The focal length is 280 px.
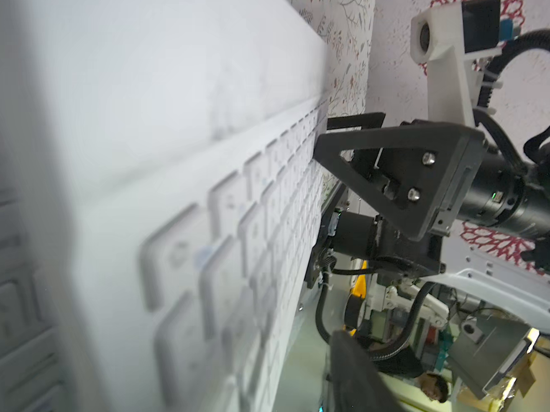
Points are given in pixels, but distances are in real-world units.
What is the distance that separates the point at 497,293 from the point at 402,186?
286 mm

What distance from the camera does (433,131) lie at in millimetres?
151

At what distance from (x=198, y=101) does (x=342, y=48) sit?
0.38m

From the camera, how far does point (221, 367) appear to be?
81 millimetres

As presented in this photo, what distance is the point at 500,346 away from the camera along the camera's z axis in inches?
23.50

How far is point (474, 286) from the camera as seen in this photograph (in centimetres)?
34.9

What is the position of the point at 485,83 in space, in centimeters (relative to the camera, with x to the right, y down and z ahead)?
(14.5, -7.9, 18.5)

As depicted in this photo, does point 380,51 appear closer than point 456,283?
No

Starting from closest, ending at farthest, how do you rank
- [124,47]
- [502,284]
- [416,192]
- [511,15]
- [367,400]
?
[124,47] → [367,400] → [416,192] → [502,284] → [511,15]

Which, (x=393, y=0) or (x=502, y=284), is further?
(x=393, y=0)

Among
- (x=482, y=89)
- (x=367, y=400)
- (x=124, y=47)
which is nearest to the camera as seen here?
(x=124, y=47)

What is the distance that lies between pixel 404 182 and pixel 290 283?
0.09 m

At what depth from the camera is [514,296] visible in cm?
34.4

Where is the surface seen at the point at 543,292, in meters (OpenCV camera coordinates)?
(0.335, 0.100, 0.349)

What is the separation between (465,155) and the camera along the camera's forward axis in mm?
147

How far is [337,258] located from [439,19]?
0.32m

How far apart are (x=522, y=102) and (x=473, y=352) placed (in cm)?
51.8

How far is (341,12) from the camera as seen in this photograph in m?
0.33

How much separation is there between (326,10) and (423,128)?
0.21m

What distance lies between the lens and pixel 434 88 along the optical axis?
212 mm

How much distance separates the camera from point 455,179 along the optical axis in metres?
0.15

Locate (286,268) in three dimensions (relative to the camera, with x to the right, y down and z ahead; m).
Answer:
(0.006, 0.029, 0.140)
